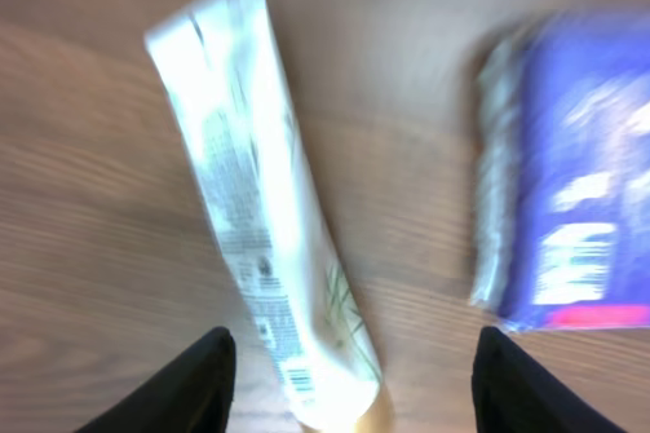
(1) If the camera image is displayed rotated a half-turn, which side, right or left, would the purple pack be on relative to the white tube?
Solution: left
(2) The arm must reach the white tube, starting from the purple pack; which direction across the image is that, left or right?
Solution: left
